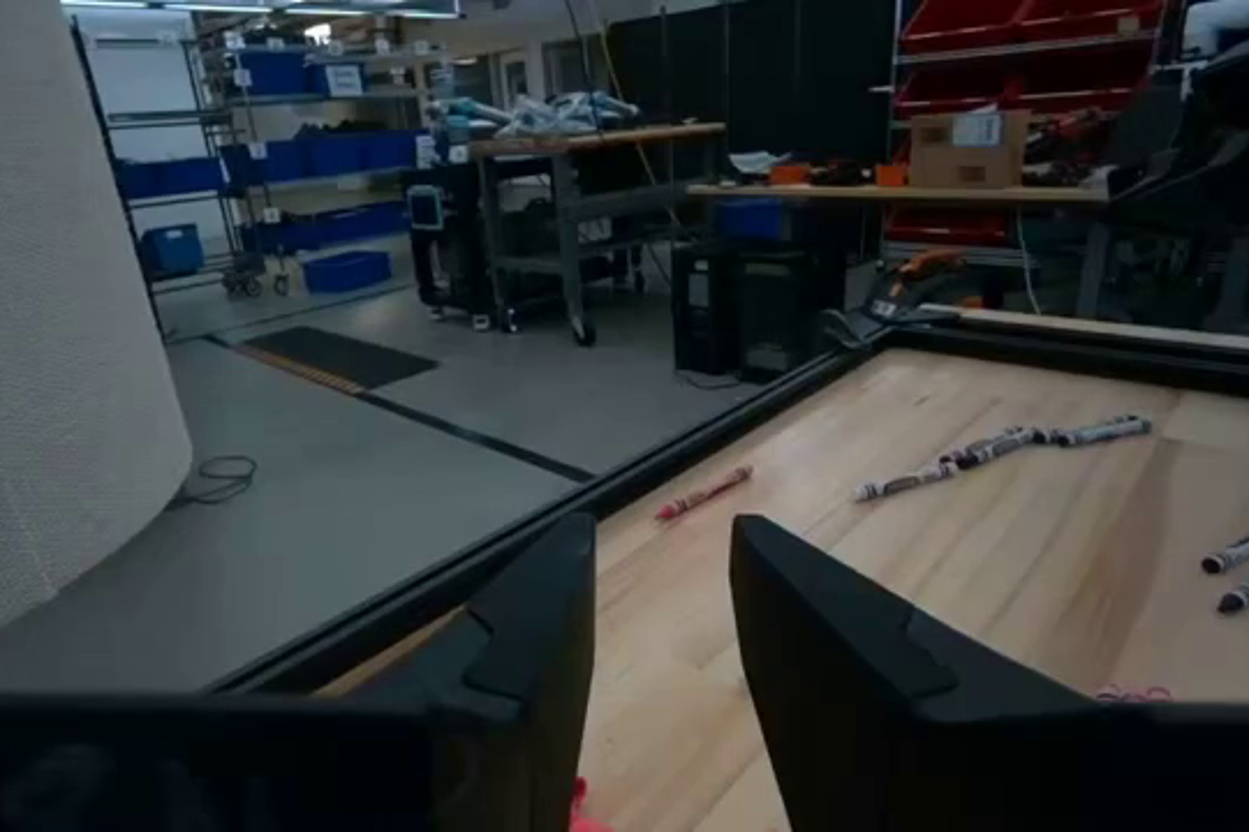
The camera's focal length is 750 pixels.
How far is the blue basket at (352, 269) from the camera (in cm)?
471.4
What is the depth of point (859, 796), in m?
0.067
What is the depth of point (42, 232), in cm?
13.1
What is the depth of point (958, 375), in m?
0.679
